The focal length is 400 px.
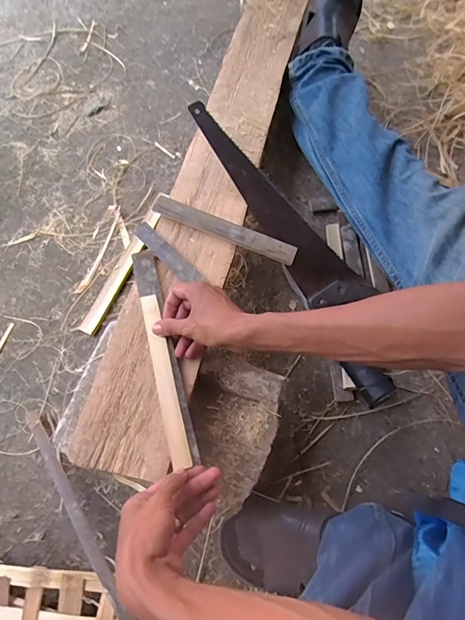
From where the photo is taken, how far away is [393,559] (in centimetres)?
43.1

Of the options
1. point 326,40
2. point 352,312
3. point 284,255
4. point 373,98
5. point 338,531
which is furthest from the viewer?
point 373,98

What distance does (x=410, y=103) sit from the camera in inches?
32.11

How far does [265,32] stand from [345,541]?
0.888 m

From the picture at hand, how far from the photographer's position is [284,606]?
0.939 feet

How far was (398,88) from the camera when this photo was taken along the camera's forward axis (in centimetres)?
83.5

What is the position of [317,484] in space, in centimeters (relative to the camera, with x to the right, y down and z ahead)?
(12.7, 26.1, 59.4)

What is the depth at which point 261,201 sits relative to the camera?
2.065ft

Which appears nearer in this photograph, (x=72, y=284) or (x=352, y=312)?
(x=352, y=312)

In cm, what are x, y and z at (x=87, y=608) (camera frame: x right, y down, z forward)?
(-19.3, 39.7, 52.9)

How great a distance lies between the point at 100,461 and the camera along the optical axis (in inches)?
18.48

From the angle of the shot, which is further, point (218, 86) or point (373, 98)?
point (373, 98)

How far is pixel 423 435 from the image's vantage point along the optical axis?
61.0 centimetres

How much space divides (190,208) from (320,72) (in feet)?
1.185

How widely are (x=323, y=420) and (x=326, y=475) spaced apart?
0.080 meters

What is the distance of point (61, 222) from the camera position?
766mm

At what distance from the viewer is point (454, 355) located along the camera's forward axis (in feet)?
1.072

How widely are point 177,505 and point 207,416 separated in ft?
0.434

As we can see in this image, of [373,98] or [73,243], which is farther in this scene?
[373,98]

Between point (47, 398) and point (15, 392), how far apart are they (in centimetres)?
5.8

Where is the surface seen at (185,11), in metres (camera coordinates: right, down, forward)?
(-0.111, -0.705, 0.931)

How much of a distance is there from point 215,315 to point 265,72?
0.536 metres

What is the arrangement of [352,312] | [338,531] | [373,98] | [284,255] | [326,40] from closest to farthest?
[352,312] < [338,531] < [284,255] < [326,40] < [373,98]
